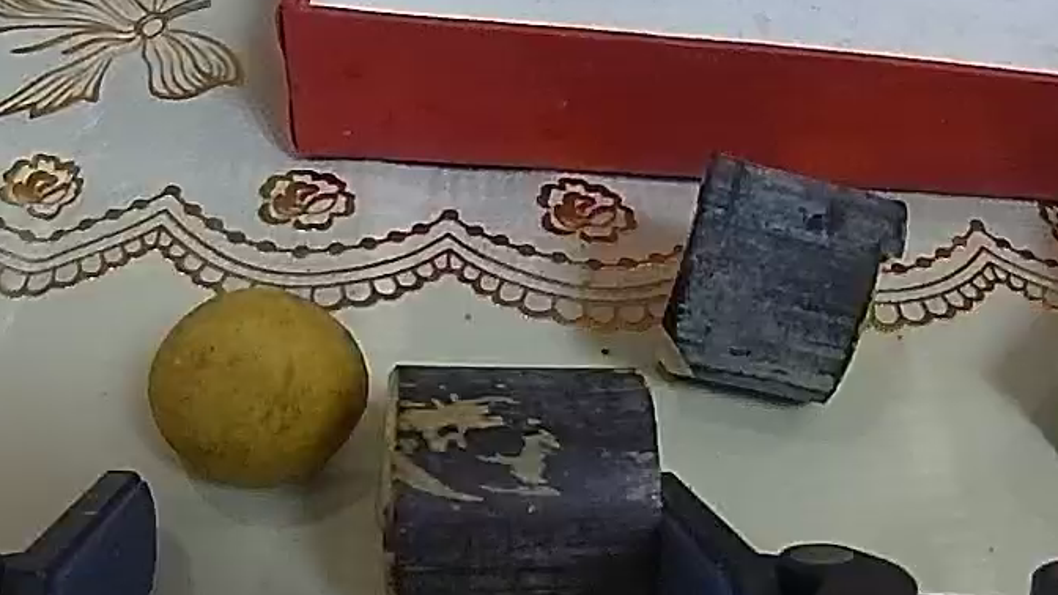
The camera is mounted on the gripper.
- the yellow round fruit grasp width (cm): 3.1
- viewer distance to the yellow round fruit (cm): 16.2
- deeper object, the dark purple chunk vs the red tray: red tray
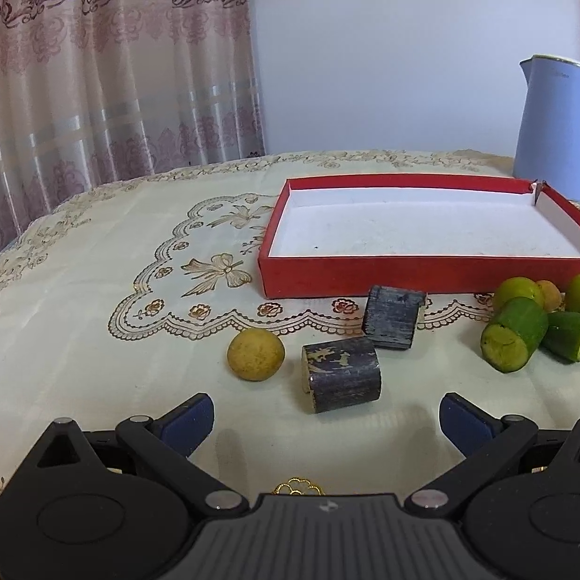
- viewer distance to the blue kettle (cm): 39.0
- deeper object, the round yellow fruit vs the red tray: red tray
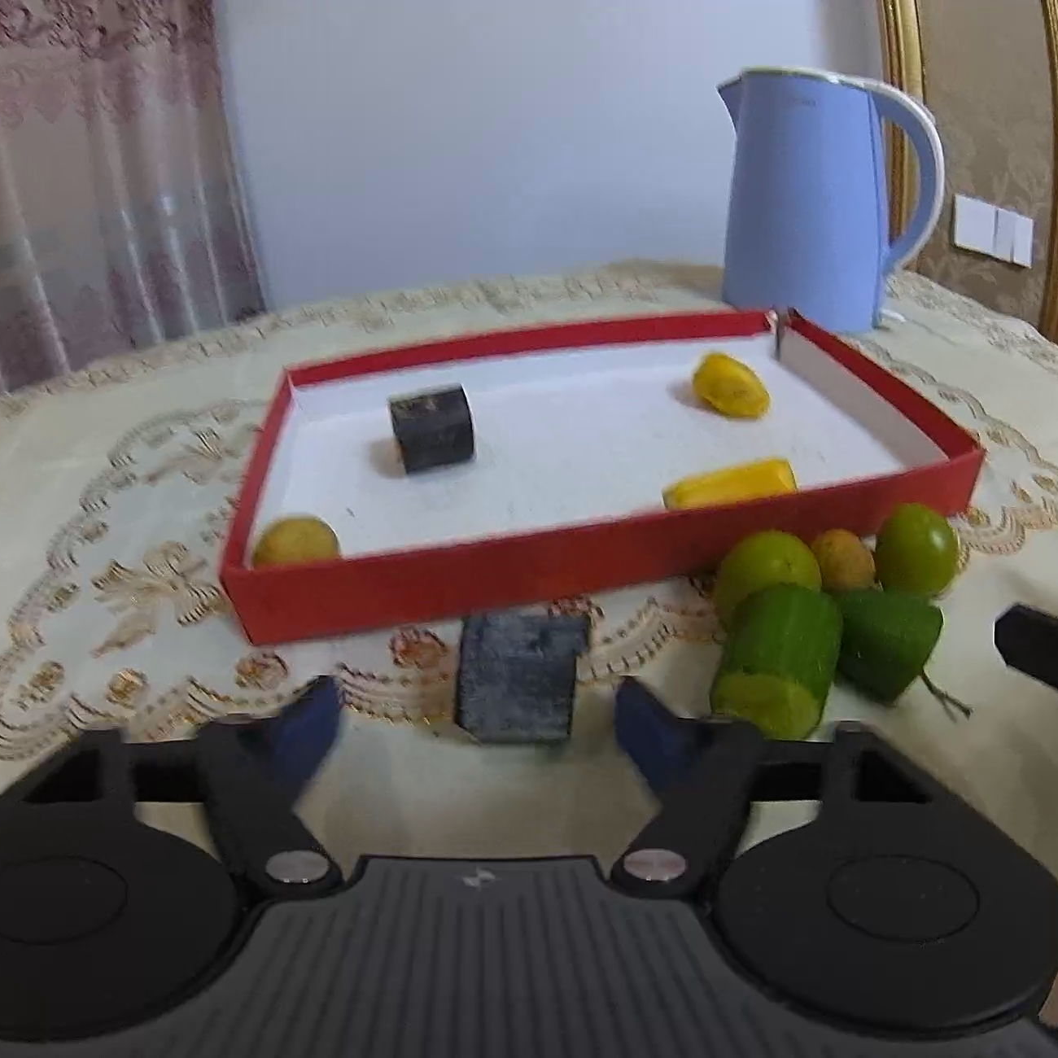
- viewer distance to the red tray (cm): 20.0
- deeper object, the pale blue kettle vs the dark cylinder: pale blue kettle
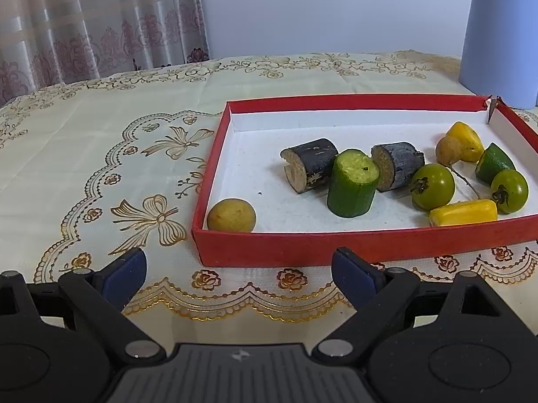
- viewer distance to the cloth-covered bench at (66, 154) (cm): 36.0
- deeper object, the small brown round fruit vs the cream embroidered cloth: cream embroidered cloth
